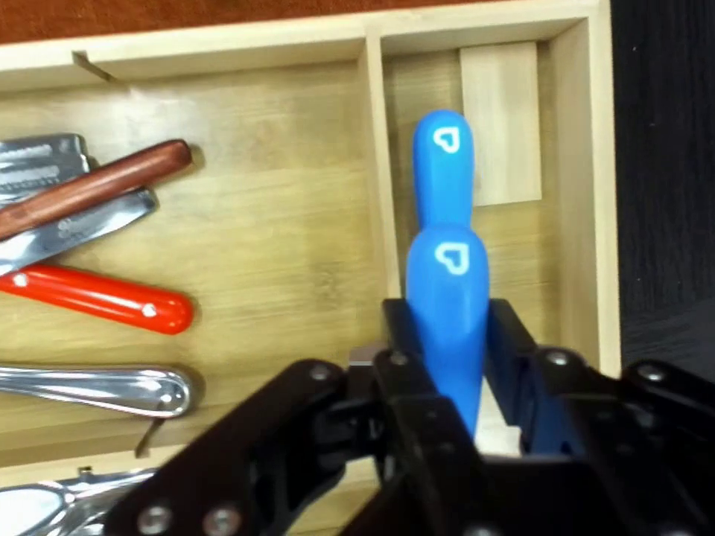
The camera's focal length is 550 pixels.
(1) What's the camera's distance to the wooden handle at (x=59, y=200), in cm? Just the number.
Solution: 21.4
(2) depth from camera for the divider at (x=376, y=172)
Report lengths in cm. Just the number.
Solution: 20.5
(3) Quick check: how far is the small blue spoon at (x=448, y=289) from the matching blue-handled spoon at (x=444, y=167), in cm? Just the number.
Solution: 5.7
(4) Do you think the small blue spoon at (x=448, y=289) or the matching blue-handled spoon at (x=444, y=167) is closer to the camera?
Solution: small blue spoon
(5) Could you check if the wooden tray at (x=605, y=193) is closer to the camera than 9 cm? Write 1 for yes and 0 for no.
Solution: 0
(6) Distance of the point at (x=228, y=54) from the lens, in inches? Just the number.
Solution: 7.8
